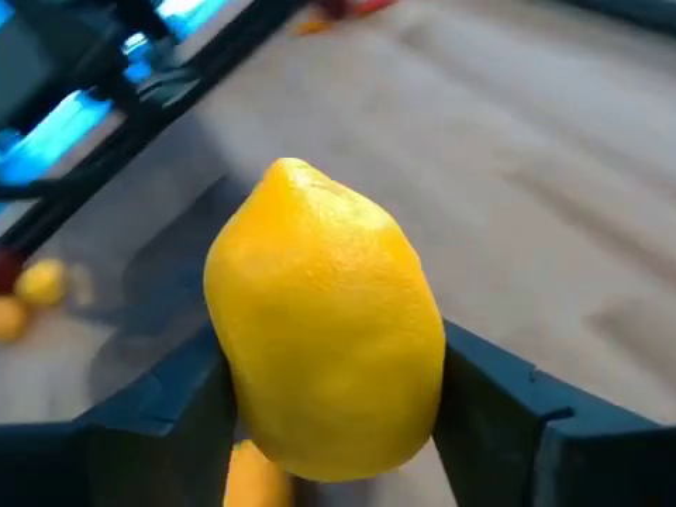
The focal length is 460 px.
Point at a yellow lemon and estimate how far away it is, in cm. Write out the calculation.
Pixel: (324, 323)
Opposite edges: (222, 348), (429, 286)
Size in pixels = sqrt((429 - 222)^2 + (348 - 286)^2) = 216 px
Physical size: about 4.0 cm
Distance from the camera = focal length * physical size / size in pixels = 460 * 4.0 / 216 = 8.5 cm
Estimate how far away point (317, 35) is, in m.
0.54
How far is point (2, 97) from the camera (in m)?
0.86
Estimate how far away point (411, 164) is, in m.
0.38
